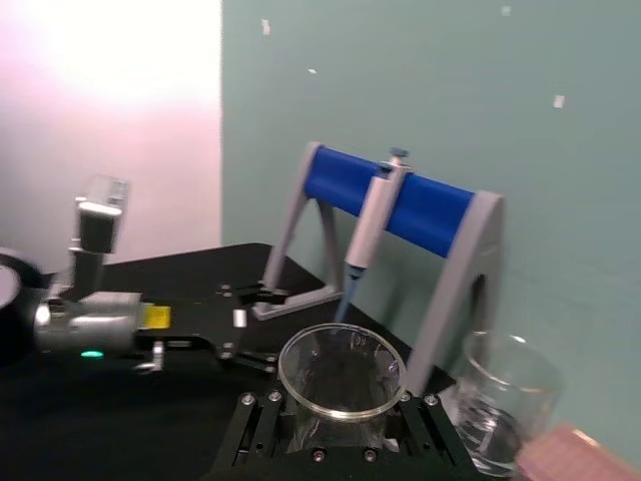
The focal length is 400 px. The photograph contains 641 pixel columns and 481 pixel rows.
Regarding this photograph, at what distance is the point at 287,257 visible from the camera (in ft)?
2.79

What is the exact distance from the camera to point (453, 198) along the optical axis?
39.1 centimetres

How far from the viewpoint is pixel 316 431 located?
0.468 ft

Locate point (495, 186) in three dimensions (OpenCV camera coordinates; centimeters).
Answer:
(20.3, -6.2, 45.1)

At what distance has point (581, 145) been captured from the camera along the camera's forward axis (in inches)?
14.69

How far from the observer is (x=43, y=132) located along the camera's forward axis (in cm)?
83.4

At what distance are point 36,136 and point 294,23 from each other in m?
0.59

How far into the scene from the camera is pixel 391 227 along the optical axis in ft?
1.46

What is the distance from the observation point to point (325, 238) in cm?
65.4

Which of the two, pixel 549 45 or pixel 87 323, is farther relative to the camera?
pixel 549 45

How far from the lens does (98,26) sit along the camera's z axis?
2.694 feet

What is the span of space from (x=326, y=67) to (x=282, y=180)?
0.837ft

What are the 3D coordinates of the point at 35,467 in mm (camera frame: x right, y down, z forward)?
(-259, 208, 360)

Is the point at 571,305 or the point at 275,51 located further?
the point at 275,51

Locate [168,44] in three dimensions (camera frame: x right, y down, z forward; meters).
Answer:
(-0.347, -0.456, 0.909)

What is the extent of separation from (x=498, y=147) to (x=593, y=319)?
202mm

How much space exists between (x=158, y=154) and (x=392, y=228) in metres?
0.76

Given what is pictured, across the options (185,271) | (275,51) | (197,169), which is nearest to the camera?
(185,271)

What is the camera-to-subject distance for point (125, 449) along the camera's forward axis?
1.261ft

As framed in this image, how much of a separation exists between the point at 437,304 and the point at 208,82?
859mm

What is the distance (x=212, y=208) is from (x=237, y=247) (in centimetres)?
30.9

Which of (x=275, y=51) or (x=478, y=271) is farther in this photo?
(x=275, y=51)

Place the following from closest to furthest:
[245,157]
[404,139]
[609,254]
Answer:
[609,254], [404,139], [245,157]
